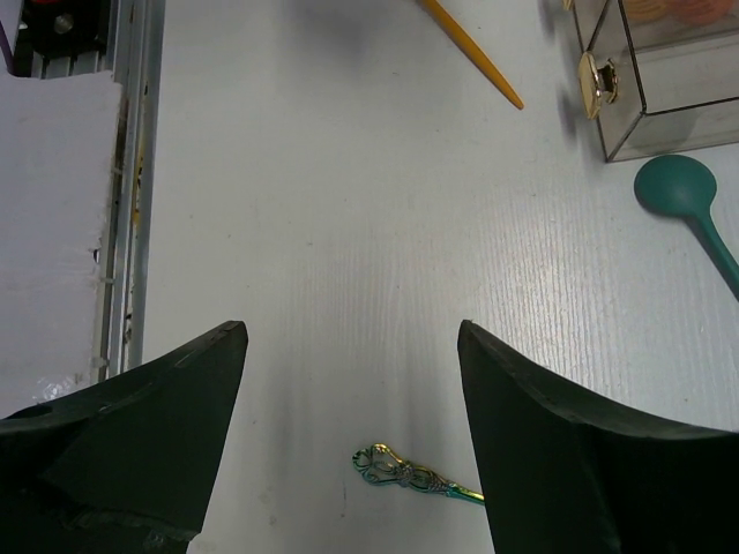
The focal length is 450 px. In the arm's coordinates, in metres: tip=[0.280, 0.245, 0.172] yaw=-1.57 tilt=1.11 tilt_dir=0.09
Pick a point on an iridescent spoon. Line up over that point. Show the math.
Iridescent spoon: at (381, 466)
Spot straight below the gripper: (400, 358)
Offset right in the picture ≈ -0.012 m
Offset up in the picture ≈ -0.070 m
Picture right, in the arm's axes = (cos(yaw), sin(yaw)) = (cos(-1.57), sin(-1.57)) = (0.001, -1.000)
Picture up, in the arm's axes = (-sin(yaw), cos(yaw)) = (1.000, 0.001)
Move = offset right × picture right + offset up × picture up = -0.012 × (0.001, -1.000) + (-0.070) × (1.000, 0.001) = (-0.070, 0.012) m
Goal = tip + move = (0.280, 0.245) + (-0.070, 0.012) = (0.210, 0.257) m
Length of the move = √((-0.070)² + 0.012²) = 0.071 m
Already lined up (within 0.02 m)? 0.071 ≥ 0.02, so no
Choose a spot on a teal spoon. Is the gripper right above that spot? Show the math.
Teal spoon: at (673, 185)
Spot straight below the gripper: (400, 358)
Offset right in the picture ≈ 0.172 m
Offset up in the picture ≈ 0.105 m
Picture right, in the arm's axes = (cos(yaw), sin(yaw)) = (cos(-1.57), sin(-1.57)) = (0.001, -1.000)
Picture up, in the arm's axes = (-sin(yaw), cos(yaw)) = (1.000, 0.001)
Move = offset right × picture right + offset up × picture up = 0.172 × (0.001, -1.000) + 0.105 × (1.000, 0.001) = (0.105, -0.172) m
Goal = tip + move = (0.280, 0.245) + (0.105, -0.172) = (0.385, 0.073) m
Length of the move = √(0.105² + (-0.172)²) = 0.202 m
Lined up (within 0.02 m)? 0.202 ≥ 0.02, so no
